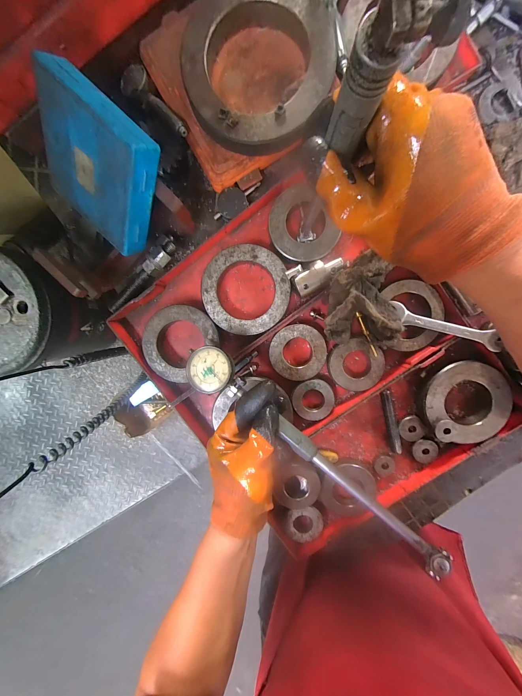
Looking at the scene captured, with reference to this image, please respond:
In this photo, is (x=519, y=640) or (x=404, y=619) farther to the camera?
(x=519, y=640)

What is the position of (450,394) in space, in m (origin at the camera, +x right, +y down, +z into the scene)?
(0.277, 0.068, 0.373)

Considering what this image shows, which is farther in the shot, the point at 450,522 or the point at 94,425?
the point at 450,522

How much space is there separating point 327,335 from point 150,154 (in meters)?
0.283

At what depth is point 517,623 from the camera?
49.50 inches

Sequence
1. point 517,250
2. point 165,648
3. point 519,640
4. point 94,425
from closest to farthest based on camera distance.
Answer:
point 517,250
point 165,648
point 94,425
point 519,640

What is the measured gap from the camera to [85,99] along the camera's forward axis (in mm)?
228

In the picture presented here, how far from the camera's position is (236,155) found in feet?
1.042

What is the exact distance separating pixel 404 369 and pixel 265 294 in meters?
0.219

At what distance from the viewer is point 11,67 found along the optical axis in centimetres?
27.3

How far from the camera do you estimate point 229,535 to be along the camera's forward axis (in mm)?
254

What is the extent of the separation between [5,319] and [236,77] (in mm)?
720

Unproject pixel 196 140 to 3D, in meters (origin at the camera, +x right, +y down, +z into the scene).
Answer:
(-0.080, -0.261, 0.319)

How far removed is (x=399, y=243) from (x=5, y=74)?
1.456ft

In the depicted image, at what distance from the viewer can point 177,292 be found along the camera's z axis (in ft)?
1.232

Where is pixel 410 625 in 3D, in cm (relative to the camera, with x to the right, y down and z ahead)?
(17.6, 32.7, 30.0)

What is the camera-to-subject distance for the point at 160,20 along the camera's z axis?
0.307 m

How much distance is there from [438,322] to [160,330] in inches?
14.78

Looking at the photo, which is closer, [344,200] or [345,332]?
[344,200]

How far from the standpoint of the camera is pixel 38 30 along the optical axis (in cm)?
25.6

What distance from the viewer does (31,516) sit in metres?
1.103

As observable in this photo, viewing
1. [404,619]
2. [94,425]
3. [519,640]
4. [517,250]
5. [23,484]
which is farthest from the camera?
[519,640]

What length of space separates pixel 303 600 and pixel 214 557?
22.1 cm
